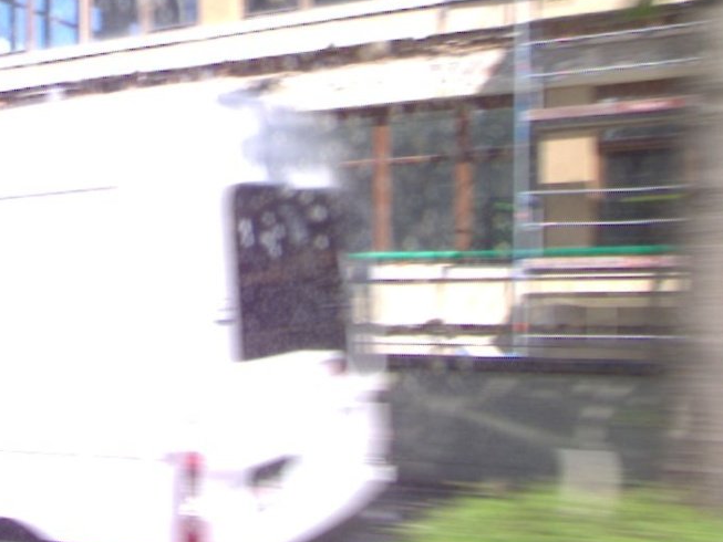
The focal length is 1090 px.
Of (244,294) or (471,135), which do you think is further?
(471,135)

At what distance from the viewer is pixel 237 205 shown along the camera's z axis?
18.9 feet

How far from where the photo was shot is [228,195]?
5724 mm

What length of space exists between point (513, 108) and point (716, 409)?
33.8 feet

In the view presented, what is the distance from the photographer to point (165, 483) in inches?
195

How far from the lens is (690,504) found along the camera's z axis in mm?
8229

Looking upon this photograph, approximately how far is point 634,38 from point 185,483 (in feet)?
8.53

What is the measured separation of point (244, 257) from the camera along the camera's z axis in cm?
575

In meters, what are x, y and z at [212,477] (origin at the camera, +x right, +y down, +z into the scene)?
(-0.72, 0.96, 5.23)

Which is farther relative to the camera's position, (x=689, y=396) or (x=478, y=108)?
(x=478, y=108)

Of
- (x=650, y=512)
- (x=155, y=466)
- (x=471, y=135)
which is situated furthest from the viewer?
(x=471, y=135)

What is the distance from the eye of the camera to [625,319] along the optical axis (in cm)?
1726

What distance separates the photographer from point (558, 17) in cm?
460

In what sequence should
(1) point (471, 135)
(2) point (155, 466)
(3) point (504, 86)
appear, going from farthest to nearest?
(1) point (471, 135)
(3) point (504, 86)
(2) point (155, 466)

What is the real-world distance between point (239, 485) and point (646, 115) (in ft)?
38.0

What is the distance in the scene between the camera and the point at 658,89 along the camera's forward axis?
17499mm

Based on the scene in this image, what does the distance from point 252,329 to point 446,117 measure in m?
13.2

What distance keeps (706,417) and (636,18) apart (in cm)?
413

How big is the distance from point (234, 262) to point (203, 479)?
3.71 ft

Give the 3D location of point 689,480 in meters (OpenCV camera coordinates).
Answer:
(2.19, 1.41, 8.25)

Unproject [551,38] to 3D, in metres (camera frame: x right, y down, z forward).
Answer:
(0.71, -0.88, 4.63)

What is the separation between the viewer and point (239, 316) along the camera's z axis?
555cm
